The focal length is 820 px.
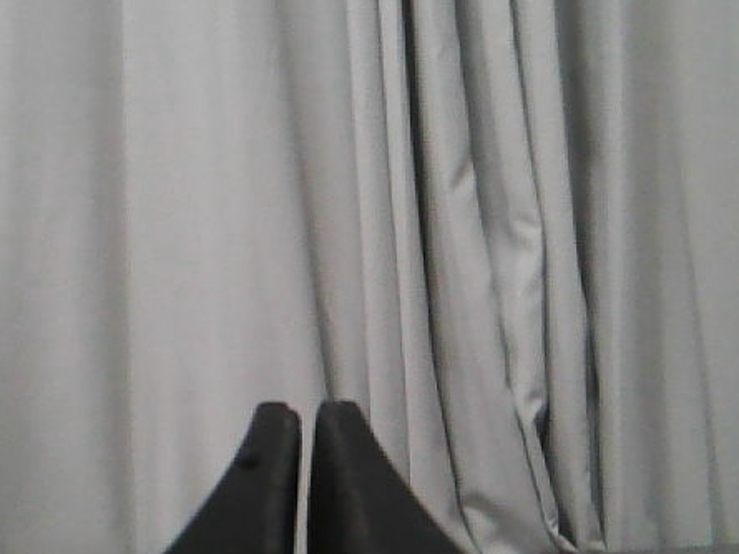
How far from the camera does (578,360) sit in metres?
0.770

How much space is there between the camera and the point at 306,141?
30.53 inches

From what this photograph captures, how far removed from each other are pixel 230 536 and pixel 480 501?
0.741 m

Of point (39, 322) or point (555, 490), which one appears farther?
point (555, 490)

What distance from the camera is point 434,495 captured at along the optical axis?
77.0 cm

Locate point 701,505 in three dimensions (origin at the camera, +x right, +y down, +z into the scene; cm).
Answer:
(31.3, 21.5, 82.5)

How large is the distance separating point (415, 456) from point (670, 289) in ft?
0.974

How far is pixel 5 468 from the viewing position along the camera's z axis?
2.381 feet

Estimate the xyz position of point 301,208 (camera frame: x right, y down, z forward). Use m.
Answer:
(-0.064, -0.065, 0.765)

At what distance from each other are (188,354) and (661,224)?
471 millimetres

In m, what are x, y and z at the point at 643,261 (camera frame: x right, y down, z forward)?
(0.257, -0.016, 0.799)

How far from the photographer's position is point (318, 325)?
77.8 cm

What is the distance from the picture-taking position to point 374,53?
736mm

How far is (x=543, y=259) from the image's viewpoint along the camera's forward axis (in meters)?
0.767

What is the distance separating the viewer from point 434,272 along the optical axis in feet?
2.532

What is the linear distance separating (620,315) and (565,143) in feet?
0.547

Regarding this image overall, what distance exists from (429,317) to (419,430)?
0.340 feet

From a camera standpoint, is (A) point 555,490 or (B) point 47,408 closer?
(B) point 47,408

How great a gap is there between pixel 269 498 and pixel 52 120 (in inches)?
27.73

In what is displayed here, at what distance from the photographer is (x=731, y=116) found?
2.634 feet

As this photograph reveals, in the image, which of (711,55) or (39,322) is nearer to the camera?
(39,322)
